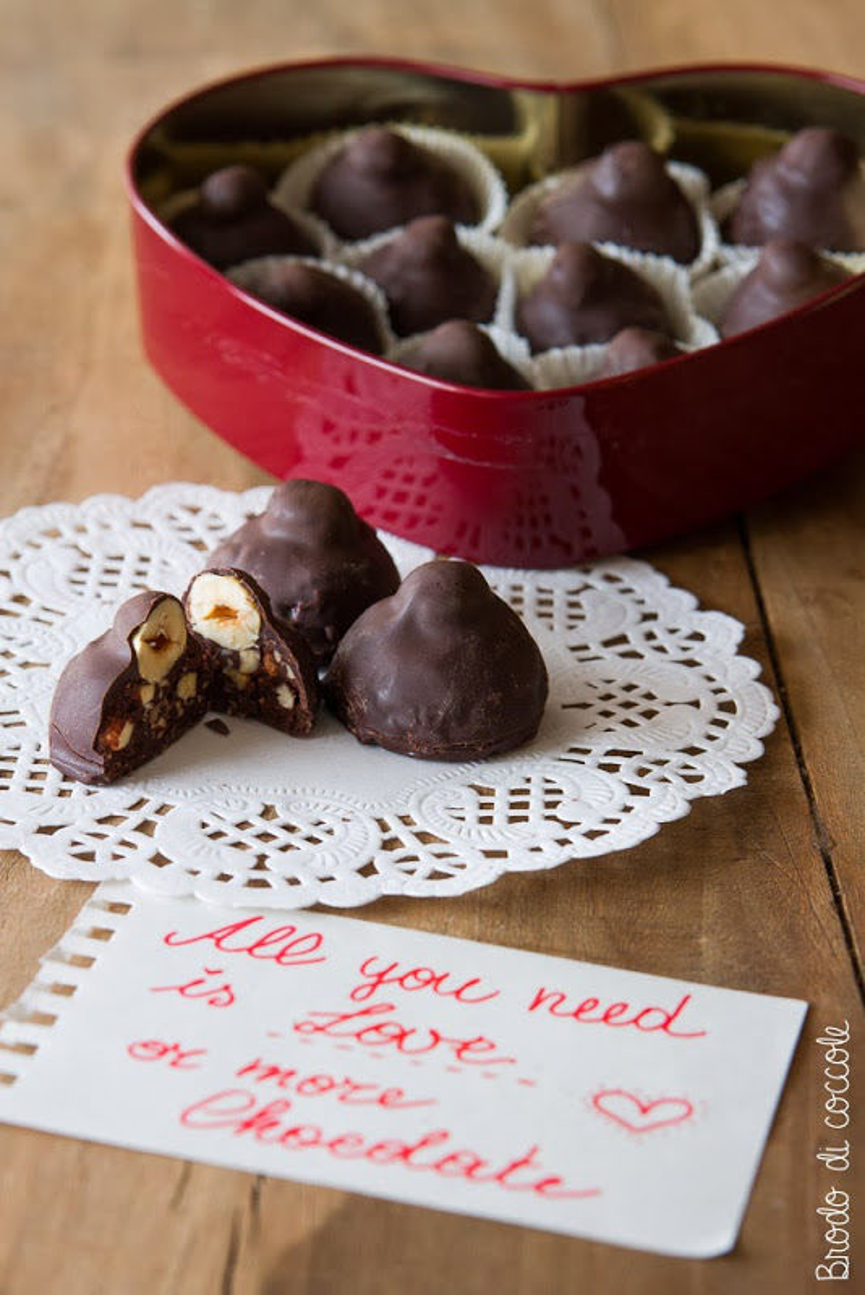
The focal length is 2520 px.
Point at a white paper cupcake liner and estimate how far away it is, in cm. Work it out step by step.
Position in the image: (418, 135)
Edge pixels: (285, 169), (498, 172)
Size in the image = sqrt((498 - 285)**2 + (172 - 169)**2) = 213 px
Physical size ~ 4.3 cm
Depth = focal length * physical size / size in the image = 2520 * 4.3 / 213 = 50.9 cm
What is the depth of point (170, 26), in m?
0.69
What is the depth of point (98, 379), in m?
0.49
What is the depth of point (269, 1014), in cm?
32.7
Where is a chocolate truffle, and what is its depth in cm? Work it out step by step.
Position in the image: (439, 669)
Edge pixels: (331, 667), (546, 674)
Size in the image = sqrt((546 - 331)**2 + (674 - 667)**2) = 215 px
Physical size ~ 3.1 cm
Depth = focal length * physical size / size in the image = 2520 * 3.1 / 215 = 36.3 cm
